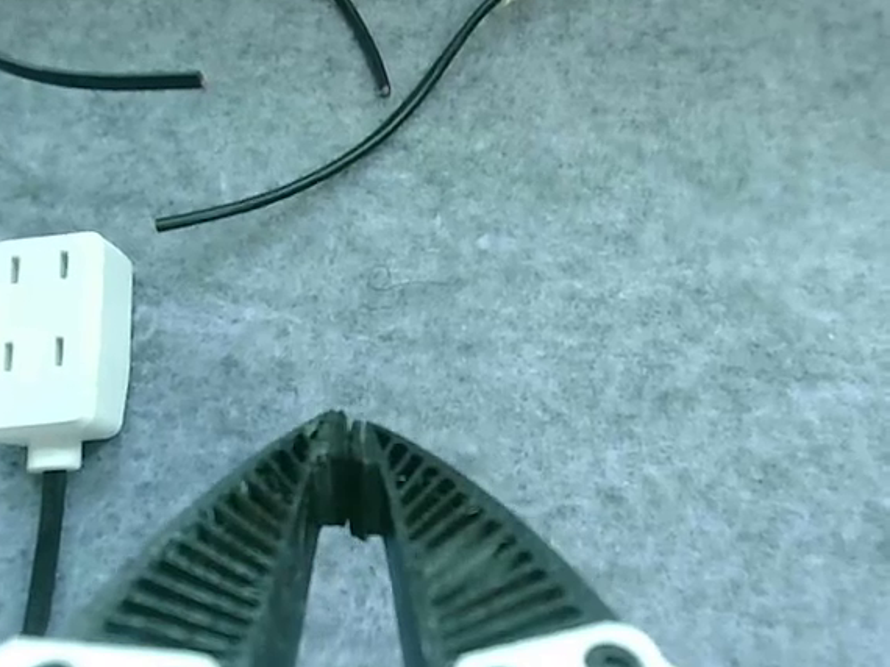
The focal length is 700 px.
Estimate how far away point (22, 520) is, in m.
0.17
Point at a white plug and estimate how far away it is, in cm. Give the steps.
Position in the image: (53, 361)
Edge pixels: (50, 469), (57, 237)
Size in pixels = √((57 - 50)² + (469 - 237)²) = 232 px
Actual size ≈ 5.5 cm
Distance from the camera = focal length · actual size / size in pixels = 700 · 5.5 / 232 = 16.6 cm
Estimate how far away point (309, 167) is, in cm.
20.6
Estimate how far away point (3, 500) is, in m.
0.17
